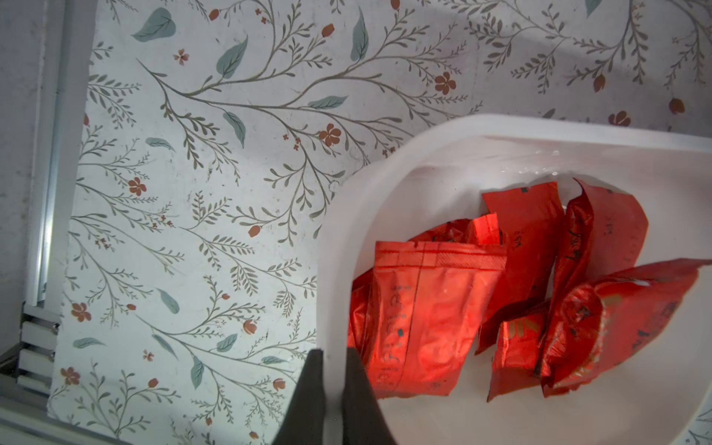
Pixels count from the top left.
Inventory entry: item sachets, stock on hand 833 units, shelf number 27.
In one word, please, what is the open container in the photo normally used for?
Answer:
Storage
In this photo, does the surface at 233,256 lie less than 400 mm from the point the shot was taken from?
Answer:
Yep
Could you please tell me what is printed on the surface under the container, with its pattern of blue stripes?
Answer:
Not stripes; leafy branches and small flowers.
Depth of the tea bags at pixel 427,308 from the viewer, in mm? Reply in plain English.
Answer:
The distance from the camera to the tea bags at pixel 427,308 is 117 mm.
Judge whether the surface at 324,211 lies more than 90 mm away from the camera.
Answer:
Yep
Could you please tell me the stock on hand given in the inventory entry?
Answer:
833 units
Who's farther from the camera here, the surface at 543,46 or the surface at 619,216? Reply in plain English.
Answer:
Of the surface at 543,46 and the surface at 619,216, the more remote from the camera is the surface at 543,46.
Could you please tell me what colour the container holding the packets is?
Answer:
The container is white.
